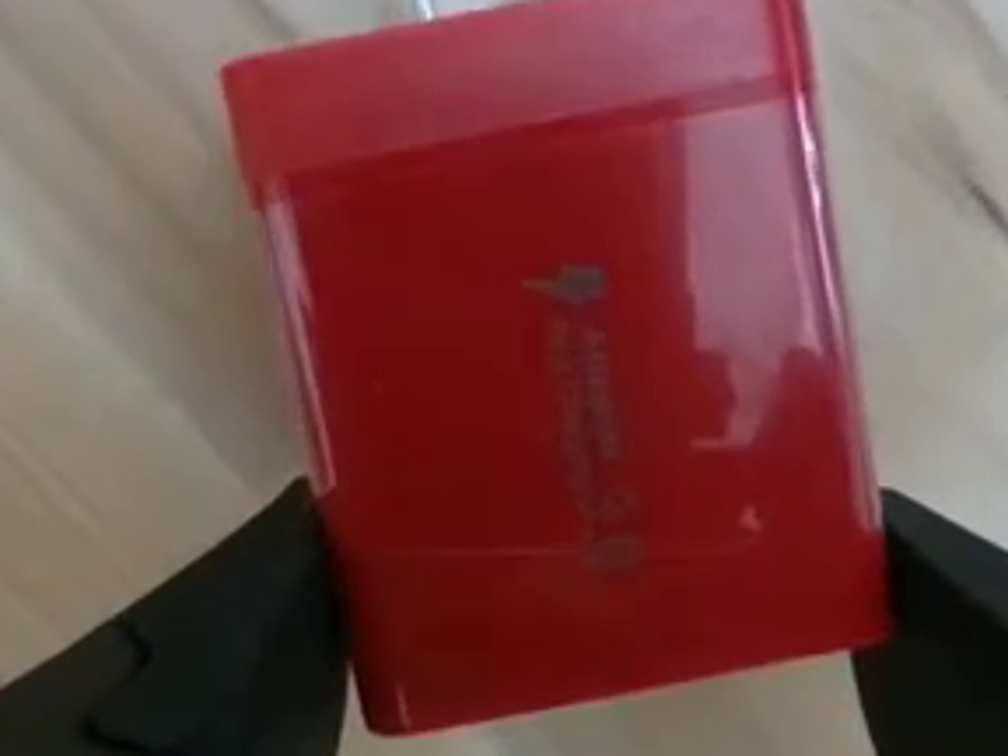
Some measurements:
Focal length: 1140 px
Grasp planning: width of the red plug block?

About 42mm.

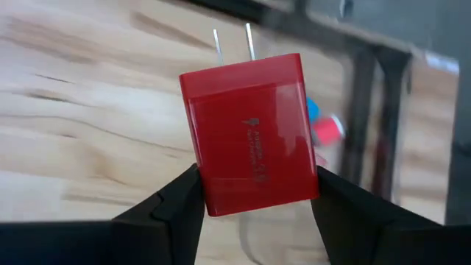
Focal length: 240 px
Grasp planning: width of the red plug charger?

About 43mm.

